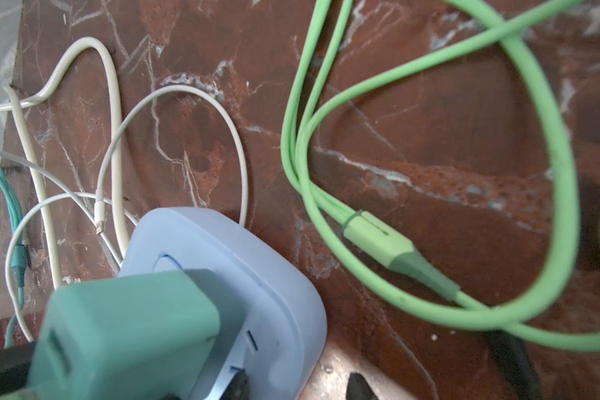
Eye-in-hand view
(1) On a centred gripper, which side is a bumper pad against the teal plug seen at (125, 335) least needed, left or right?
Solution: right
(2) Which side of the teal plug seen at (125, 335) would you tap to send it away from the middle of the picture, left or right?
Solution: right
